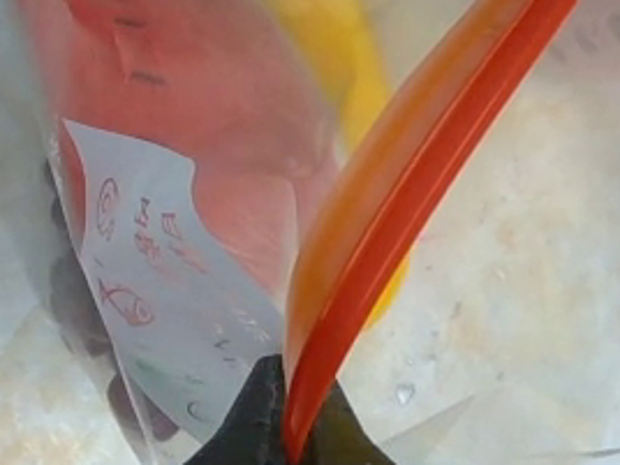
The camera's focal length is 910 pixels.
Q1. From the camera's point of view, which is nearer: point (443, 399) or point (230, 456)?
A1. Point (230, 456)

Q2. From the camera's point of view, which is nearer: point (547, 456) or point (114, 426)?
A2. Point (114, 426)

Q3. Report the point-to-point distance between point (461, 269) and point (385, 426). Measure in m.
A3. Roughly 0.076 metres

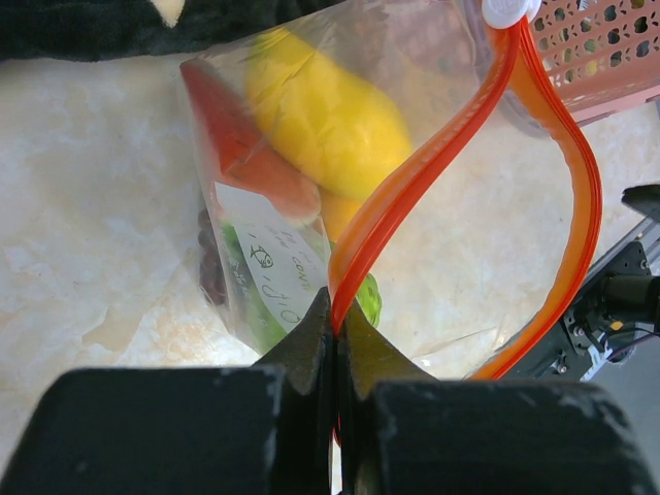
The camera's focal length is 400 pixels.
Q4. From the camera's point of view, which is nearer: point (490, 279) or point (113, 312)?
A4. Point (113, 312)

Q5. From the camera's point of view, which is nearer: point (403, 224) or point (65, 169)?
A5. Point (65, 169)

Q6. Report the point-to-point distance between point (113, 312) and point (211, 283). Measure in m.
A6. Roughly 0.074 metres

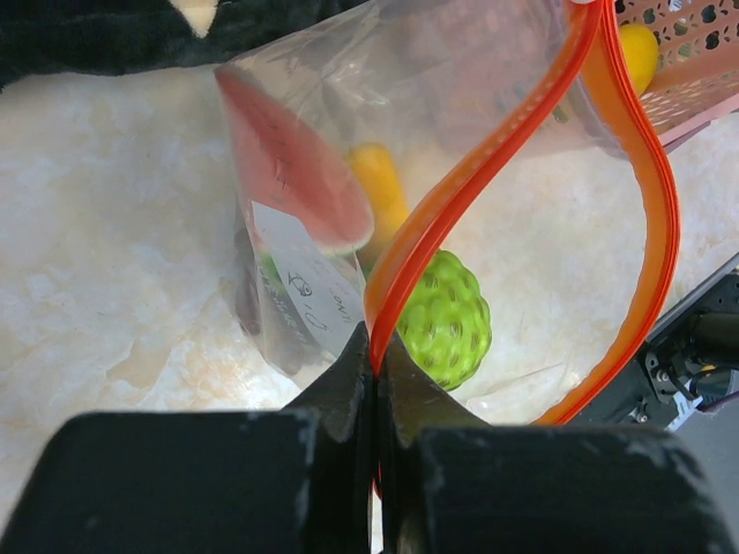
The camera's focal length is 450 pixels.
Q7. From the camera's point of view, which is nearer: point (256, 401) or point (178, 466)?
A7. Point (178, 466)

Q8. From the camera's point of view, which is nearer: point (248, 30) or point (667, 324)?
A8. Point (248, 30)

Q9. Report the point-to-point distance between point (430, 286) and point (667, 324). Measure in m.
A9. Roughly 0.459 metres

